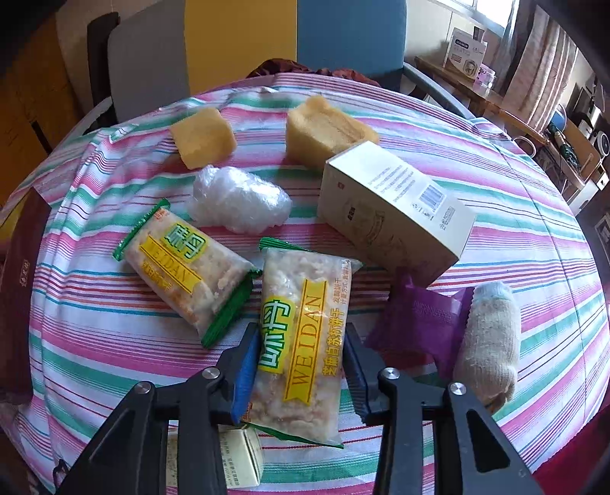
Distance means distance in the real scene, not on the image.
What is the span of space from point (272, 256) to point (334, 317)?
0.041 m

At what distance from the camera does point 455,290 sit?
0.152 m

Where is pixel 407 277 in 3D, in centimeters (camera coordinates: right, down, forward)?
(6.3, 0.7, 12.8)

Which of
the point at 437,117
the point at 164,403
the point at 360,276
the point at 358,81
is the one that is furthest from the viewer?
the point at 358,81

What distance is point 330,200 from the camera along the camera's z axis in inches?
6.06

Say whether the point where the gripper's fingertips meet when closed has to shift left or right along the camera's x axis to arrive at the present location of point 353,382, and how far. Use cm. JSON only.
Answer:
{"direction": "right", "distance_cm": 2.0}

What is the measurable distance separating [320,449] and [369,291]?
10.5 cm

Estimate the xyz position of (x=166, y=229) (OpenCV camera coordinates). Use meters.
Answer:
(-0.094, -0.026, 0.144)

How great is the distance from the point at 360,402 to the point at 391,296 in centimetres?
7.3

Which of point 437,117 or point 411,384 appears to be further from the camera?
point 437,117

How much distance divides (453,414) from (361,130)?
0.671 feet

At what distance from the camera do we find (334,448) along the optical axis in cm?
10.1

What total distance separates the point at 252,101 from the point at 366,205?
0.227 meters

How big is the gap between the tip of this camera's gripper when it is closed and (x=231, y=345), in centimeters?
4.3

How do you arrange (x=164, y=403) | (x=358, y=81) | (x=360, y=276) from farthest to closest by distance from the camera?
(x=358, y=81) > (x=360, y=276) > (x=164, y=403)

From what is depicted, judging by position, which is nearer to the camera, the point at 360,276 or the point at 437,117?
the point at 360,276

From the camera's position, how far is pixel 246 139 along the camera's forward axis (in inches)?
8.92

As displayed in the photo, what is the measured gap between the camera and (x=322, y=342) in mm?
100

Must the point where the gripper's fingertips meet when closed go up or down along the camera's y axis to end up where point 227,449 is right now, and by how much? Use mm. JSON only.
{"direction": "down", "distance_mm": 44}

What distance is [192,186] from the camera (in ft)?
0.625

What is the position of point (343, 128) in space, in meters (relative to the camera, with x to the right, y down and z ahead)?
(0.037, -0.117, 0.173)

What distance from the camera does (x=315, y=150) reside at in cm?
17.5

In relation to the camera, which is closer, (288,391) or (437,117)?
(288,391)

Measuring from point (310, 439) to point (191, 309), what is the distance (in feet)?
0.309

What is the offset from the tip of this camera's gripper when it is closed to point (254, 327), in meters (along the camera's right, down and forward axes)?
(-0.023, -0.006, -0.020)

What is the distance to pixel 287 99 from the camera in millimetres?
247

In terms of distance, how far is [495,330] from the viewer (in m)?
0.092
